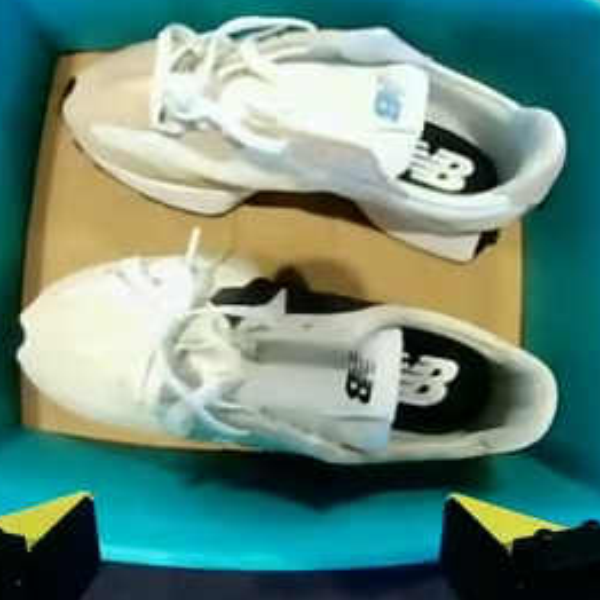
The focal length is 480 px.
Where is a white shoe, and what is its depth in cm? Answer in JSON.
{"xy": [232, 113], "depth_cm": 21.2}
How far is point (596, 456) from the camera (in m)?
0.22
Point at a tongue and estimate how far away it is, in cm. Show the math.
Location: (340, 395)
Edge pixels: (316, 354), (339, 440)
Size in pixels = sqrt((339 - 316)**2 + (440 - 354)**2) = 89 px
Real size ~ 3.8 cm
Depth = focal length * real size / size in pixels = 480 * 3.8 / 89 = 20.5 cm
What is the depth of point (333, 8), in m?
0.24
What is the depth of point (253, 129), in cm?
20.9
